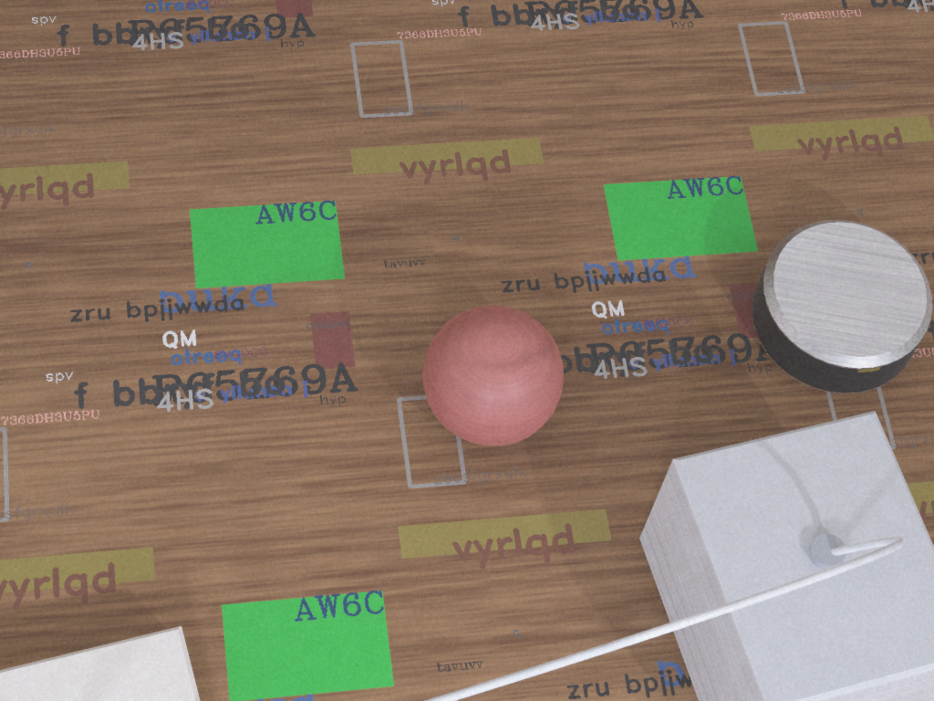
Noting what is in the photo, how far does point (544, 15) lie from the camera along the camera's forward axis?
111.5 centimetres

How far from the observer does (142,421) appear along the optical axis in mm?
976

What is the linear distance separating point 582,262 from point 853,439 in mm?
197

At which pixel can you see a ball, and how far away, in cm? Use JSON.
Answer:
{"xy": [492, 375], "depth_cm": 93.4}

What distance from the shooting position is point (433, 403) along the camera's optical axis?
0.955m

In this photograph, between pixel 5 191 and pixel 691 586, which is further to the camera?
pixel 5 191

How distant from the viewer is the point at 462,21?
3.636 feet

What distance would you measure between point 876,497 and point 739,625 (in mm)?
89

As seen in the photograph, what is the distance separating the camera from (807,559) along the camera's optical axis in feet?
2.866

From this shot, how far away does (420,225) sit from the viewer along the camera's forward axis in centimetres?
104.3

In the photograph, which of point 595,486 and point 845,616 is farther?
point 595,486

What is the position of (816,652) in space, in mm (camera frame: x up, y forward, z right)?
(-126, 853, 146)

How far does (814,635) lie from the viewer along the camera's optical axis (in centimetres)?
85.7

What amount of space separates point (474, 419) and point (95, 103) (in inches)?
11.01

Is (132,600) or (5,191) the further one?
(5,191)

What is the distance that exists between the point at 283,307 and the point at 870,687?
0.345 meters

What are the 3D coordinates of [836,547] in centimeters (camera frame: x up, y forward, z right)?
(-8.4, 87.2, 15.8)

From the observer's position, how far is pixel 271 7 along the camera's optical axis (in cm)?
110.1
